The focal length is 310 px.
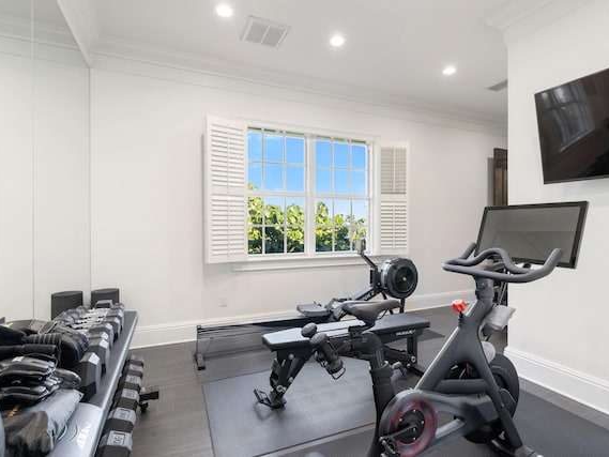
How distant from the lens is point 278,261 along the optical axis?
13.3 ft

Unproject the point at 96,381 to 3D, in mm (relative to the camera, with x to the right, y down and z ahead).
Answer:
(-983, 725, 1483)

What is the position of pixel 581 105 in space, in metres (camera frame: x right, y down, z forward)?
(2.01, -0.89, 2.28)

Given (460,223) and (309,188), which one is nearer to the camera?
(309,188)

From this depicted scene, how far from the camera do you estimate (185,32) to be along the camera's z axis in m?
3.13

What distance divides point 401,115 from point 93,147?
13.6 ft

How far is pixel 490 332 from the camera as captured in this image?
1727 millimetres

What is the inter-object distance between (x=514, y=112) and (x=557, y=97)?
428 millimetres

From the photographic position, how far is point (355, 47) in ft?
11.2

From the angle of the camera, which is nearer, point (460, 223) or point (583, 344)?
point (583, 344)

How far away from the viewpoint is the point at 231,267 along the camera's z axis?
3.81 metres

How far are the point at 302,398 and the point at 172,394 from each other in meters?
1.01

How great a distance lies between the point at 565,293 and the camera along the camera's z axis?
2.47 m

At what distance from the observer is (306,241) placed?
4.33 metres

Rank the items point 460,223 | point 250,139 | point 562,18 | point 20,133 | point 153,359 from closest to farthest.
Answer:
1. point 20,133
2. point 562,18
3. point 153,359
4. point 250,139
5. point 460,223

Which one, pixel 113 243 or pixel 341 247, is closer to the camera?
pixel 113 243

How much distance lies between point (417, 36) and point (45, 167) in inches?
143

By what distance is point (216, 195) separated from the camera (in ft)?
11.7

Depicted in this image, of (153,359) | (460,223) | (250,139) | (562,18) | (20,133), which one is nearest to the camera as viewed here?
(20,133)

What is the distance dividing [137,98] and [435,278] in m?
4.80

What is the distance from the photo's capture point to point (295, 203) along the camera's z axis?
4.31 metres

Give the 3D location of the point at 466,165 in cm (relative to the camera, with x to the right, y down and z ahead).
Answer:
(274, -107, 533)

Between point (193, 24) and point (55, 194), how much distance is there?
1996 millimetres
